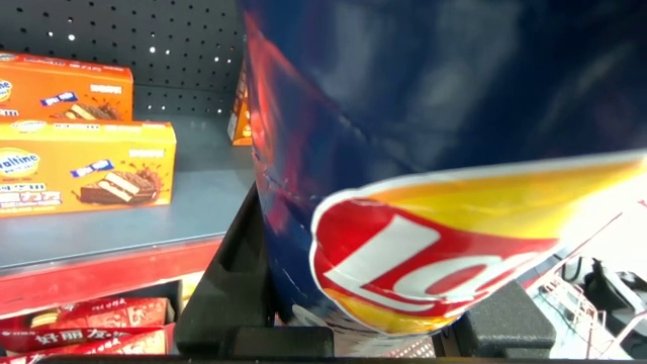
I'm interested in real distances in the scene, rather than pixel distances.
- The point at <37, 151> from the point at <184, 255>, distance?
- 17.9 centimeters
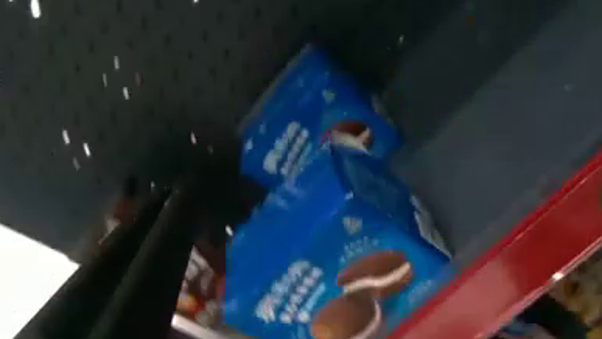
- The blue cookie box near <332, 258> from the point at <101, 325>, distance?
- 20.2 centimeters
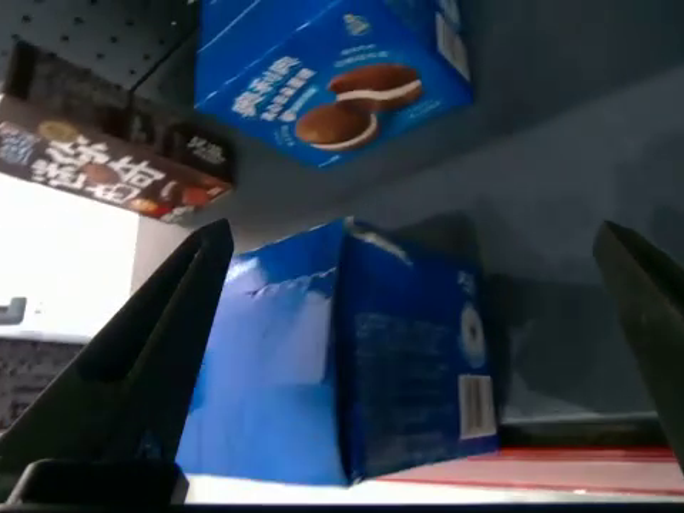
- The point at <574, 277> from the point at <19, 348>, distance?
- 25.4 centimeters
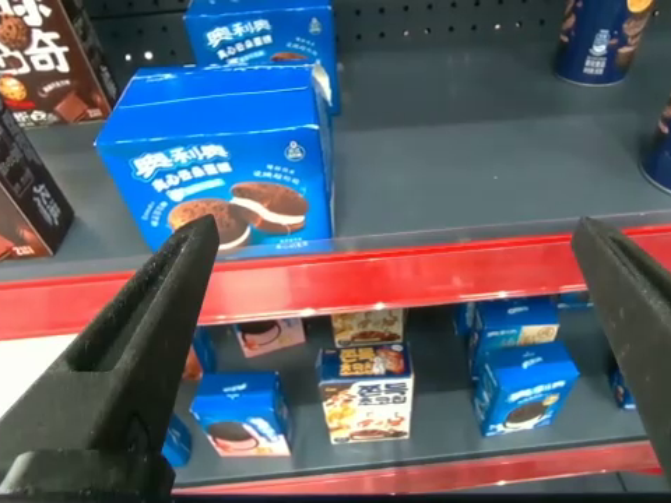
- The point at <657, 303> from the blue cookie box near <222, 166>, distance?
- 20.2 centimeters
